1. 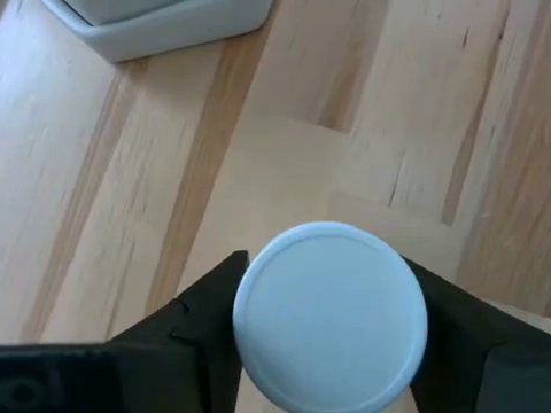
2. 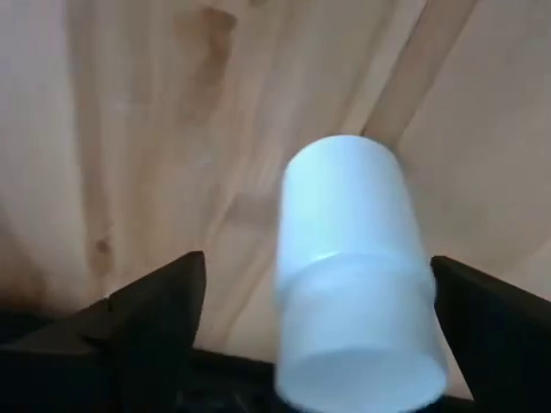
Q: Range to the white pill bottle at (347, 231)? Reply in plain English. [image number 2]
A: Estimated at 8.7 centimeters.
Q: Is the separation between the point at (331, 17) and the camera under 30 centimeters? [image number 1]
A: yes
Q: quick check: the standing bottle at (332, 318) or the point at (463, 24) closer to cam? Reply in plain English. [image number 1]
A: The standing bottle at (332, 318) is closer to the camera.
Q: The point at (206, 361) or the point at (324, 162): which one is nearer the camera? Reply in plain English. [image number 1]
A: It looks like the point at (206, 361) is nearer.
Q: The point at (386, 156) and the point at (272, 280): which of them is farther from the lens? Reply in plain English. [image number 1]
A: I think the point at (386, 156).
